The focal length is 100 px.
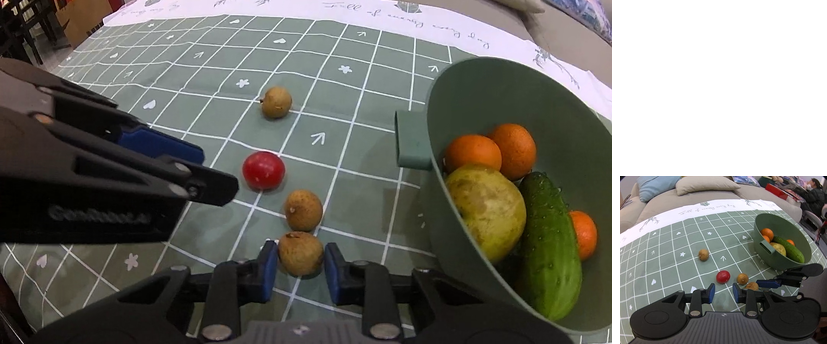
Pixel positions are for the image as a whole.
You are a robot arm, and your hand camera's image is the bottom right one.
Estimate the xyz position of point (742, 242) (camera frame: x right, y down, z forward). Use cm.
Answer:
(5.5, -5.8, 28.1)

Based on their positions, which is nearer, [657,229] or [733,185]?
[657,229]

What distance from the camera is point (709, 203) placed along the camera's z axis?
1.404 ft

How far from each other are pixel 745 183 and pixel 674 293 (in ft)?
3.71

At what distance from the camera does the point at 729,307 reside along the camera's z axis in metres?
0.18

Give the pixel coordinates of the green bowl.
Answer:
(781, 265)

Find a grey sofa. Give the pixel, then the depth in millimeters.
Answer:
(700, 198), 458 millimeters

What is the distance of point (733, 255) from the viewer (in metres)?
0.25

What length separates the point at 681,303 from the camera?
0.249ft

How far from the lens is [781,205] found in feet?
2.26

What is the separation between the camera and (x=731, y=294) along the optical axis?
197 millimetres

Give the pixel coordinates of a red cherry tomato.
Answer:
(723,277)

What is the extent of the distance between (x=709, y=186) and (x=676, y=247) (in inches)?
20.36

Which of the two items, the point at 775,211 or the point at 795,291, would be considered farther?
the point at 775,211

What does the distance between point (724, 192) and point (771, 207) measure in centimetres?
33.1

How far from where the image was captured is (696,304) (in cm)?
7.2

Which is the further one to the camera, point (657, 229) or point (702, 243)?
point (657, 229)

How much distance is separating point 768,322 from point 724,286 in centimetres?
16.2

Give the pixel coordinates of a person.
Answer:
[814, 193]

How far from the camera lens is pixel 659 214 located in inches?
14.01

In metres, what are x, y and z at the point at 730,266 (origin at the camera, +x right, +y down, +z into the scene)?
(0.016, 0.010, 0.234)
